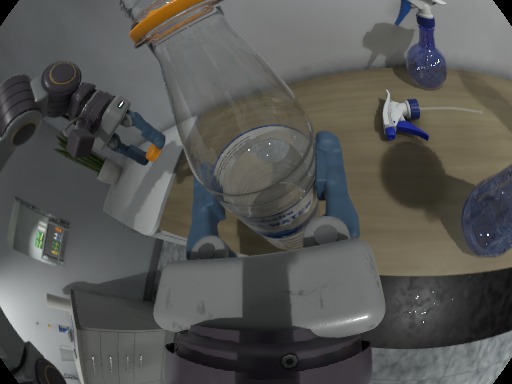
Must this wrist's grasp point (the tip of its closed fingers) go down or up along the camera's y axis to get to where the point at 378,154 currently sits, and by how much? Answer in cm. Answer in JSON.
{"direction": "up", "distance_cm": 3.2}

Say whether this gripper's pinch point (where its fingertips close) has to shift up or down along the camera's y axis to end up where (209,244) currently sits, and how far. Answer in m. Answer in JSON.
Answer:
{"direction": "down", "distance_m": 0.045}

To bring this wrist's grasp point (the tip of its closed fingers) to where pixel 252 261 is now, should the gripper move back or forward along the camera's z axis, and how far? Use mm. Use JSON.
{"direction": "back", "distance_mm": 71}

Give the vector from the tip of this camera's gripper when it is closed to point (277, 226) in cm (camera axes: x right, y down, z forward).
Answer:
(0.7, 4.2, -1.5)

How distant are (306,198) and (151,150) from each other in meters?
0.250

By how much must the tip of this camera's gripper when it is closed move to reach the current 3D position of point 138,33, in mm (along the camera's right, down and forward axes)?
(-36, -19, -93)

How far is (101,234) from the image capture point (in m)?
1.201

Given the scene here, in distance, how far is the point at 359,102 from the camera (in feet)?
0.877

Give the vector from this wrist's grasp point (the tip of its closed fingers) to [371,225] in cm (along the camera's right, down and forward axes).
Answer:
(13.8, 6.4, 7.4)

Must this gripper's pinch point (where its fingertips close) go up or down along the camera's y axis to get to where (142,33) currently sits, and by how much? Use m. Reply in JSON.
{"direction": "up", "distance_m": 0.018}

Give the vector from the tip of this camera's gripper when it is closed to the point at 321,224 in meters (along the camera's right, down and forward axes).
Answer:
(0.019, 0.034, -0.054)

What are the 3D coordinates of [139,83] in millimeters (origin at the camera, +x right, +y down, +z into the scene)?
(-385, -359, 448)

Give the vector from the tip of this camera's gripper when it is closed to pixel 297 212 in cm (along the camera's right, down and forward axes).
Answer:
(1.7, 3.3, -2.3)

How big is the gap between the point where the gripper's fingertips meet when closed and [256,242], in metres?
0.182

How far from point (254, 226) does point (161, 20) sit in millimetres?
107

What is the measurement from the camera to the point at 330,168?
8.5cm

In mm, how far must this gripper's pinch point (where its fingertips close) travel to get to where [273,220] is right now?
45

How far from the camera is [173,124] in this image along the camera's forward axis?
0.661m

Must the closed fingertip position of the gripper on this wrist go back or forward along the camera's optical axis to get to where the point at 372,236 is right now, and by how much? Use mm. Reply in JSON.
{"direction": "forward", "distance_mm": 69}
